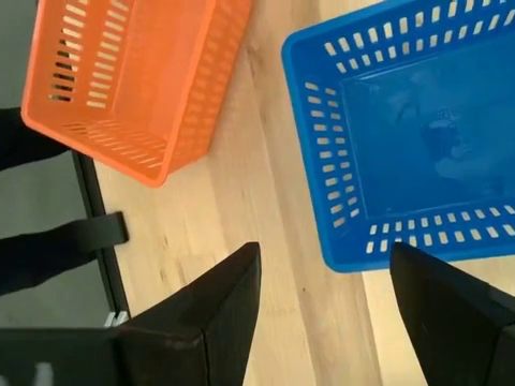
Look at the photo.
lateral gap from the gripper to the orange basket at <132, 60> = 132 mm to the left
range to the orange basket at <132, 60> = 254 mm
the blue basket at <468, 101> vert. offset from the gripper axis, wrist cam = 37 mm up
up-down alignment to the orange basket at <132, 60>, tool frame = 59 mm up
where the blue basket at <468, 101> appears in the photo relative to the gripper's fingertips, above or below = above
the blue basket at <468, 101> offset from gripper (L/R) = 83 mm to the right
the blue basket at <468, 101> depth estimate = 190 mm
